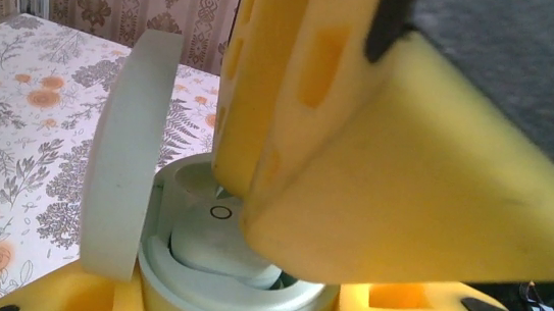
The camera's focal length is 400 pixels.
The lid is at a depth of 2 in.
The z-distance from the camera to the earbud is 3 in.
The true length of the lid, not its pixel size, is 2 in.
